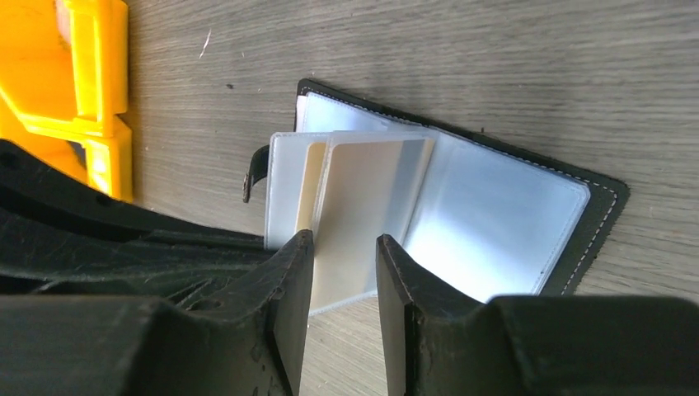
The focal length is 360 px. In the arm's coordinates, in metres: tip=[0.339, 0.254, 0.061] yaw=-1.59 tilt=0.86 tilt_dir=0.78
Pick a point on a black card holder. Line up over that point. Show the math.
Black card holder: at (610, 191)
Going straight down, the gripper lands at: (347, 237)
Gap right in the picture ~ 0.084 m
Gap up in the picture ~ 0.027 m
Picture right, in the arm's axes = (cos(yaw), sin(yaw)) = (cos(-1.59), sin(-1.59)) = (-0.019, -1.000)
Picture up, in the arm's axes = (-sin(yaw), cos(yaw)) = (1.000, -0.019)
Move = gap right * picture right + gap up * picture up = 0.084 * (-0.019, -1.000) + 0.027 * (1.000, -0.019) = (0.025, -0.085) m
New position = tip + move = (0.339, 0.254) + (0.025, -0.085) = (0.364, 0.169) m
Distance to move = sqrt(0.025**2 + (-0.085)**2) = 0.089 m
Lined up before moving (within 0.02 m)? 0.089 >= 0.02, so no
